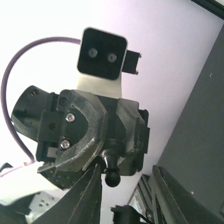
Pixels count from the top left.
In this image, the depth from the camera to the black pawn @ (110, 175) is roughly 9.2 centimeters.
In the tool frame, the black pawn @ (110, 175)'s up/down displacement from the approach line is 0.3 centimeters up.
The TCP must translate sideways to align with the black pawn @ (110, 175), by 0.8 centimeters left.
